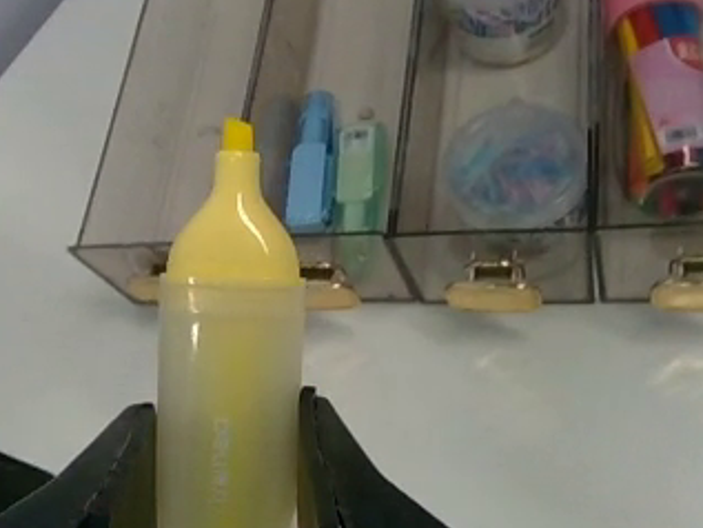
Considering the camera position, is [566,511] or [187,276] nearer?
[187,276]

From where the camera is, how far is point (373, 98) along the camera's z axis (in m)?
0.483

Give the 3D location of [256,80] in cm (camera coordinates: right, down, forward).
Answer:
(-4.7, -8.9, 43.2)

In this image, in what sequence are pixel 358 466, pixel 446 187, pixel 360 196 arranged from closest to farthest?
pixel 358 466, pixel 446 187, pixel 360 196

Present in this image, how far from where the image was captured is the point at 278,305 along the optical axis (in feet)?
0.450

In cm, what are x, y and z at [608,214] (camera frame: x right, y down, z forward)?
(10.5, -2.0, 37.5)

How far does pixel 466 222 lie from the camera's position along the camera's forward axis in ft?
1.245

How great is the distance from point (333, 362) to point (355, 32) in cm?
20.2

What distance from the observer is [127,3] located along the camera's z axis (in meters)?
0.585

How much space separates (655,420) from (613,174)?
10.2 centimetres

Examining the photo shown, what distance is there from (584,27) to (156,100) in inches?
9.01

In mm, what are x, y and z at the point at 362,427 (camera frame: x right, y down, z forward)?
(4, 74, 397)

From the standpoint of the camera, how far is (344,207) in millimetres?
438

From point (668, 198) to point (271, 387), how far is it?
280 mm

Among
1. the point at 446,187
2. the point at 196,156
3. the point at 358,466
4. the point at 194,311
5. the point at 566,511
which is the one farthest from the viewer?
the point at 196,156

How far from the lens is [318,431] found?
0.125 m

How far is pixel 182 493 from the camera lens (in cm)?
13.5

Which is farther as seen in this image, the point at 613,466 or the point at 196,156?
the point at 196,156

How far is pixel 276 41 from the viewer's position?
0.457 metres

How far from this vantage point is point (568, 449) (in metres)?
0.367

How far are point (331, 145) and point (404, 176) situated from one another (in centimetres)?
6.6

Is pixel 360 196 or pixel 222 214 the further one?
pixel 360 196

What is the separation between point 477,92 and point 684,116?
0.119 m
